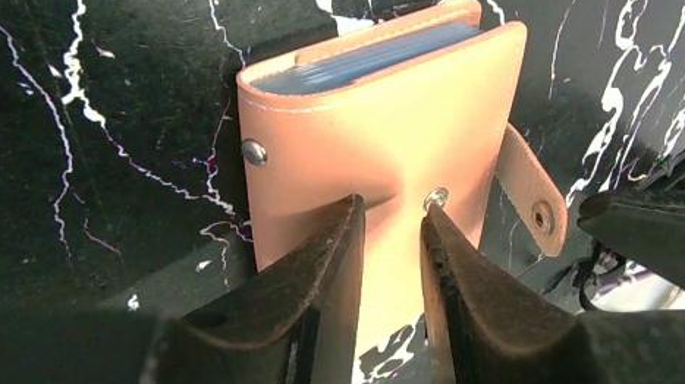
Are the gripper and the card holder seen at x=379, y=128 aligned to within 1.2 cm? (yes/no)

no

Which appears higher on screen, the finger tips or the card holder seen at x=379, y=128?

the card holder seen at x=379, y=128

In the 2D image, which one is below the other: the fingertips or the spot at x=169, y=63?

the fingertips

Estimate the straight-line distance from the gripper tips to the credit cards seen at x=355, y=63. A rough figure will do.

0.04 m

